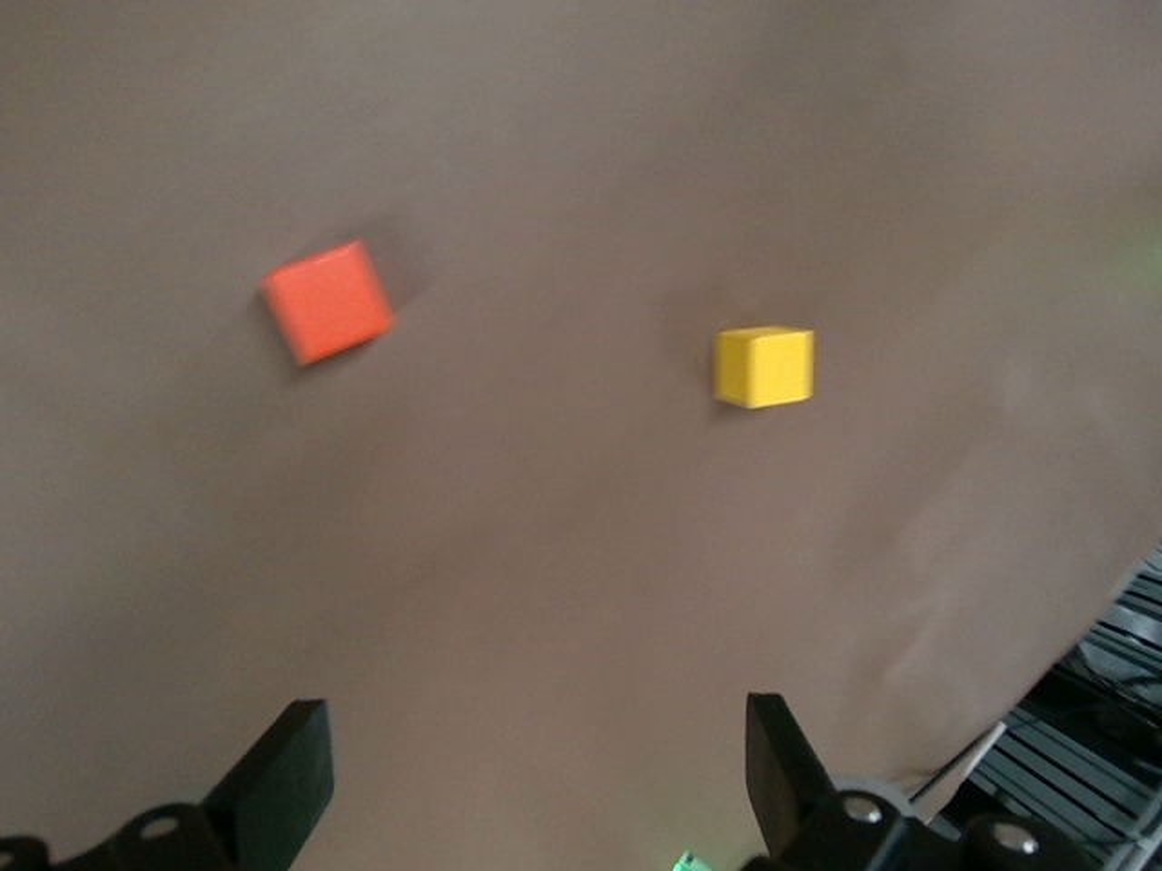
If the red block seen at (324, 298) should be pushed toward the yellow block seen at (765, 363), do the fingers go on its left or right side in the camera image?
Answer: left
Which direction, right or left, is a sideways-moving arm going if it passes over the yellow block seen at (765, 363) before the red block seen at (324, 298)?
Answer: left
